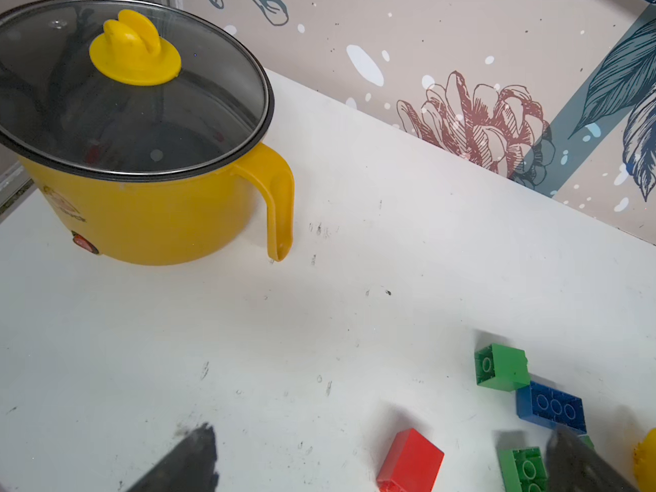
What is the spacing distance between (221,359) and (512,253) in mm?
365

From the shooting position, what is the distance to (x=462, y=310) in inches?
14.18

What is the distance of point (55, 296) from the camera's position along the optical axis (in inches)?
11.33

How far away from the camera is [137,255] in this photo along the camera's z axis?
29.2 cm

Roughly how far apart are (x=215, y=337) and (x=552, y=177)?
540 mm

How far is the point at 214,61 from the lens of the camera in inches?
10.76

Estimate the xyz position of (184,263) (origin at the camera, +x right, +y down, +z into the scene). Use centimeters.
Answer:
(-12.3, 1.5, 32.1)

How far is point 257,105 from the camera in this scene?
26.5 centimetres

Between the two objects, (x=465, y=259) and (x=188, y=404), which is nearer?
(x=188, y=404)

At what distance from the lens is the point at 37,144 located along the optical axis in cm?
20.9

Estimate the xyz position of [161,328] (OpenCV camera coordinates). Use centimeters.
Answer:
(-12.8, 6.1, 29.0)

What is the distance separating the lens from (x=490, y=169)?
0.53 meters

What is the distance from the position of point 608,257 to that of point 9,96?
0.67 meters

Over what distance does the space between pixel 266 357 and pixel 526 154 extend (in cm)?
47.4

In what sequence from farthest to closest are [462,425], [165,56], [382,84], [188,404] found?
1. [382,84]
2. [462,425]
3. [188,404]
4. [165,56]

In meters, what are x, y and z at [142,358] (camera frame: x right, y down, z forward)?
(-0.135, 0.079, 0.277)

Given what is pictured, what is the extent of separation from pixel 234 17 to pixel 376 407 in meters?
0.48

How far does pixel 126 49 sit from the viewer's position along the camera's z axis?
22.6cm

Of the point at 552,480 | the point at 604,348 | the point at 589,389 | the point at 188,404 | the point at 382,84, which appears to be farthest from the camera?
the point at 382,84

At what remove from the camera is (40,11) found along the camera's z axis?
25.4 centimetres

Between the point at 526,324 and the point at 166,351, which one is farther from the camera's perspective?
the point at 526,324

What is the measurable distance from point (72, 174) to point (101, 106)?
47mm

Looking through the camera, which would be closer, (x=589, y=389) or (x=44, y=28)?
(x=44, y=28)
